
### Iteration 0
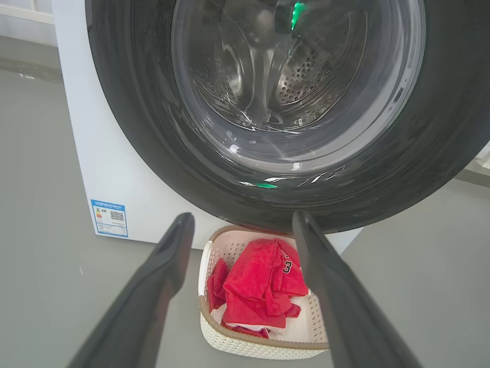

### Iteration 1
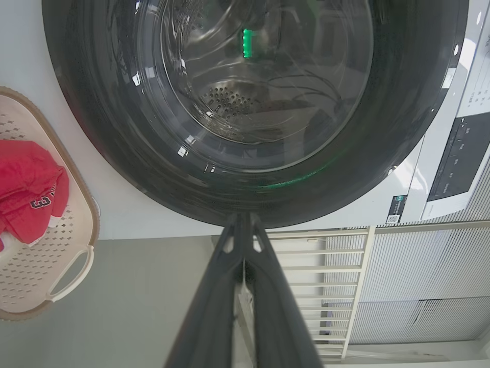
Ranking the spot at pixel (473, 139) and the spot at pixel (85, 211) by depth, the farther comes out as the spot at pixel (85, 211).
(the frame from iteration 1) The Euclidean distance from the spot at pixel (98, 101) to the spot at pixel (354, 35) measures 13.0 inches.
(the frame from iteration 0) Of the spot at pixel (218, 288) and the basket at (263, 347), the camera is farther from the spot at pixel (218, 288).
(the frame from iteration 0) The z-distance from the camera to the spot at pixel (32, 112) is 32.6 inches.
